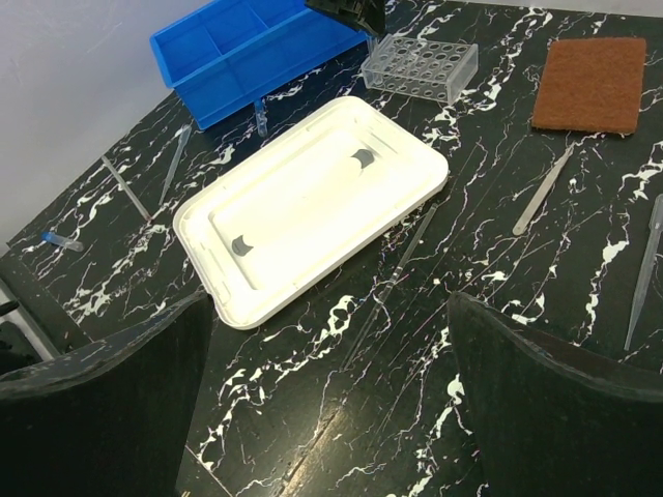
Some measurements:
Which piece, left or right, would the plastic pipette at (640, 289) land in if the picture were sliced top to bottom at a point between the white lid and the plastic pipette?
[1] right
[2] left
1
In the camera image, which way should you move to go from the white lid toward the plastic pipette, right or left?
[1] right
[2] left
1
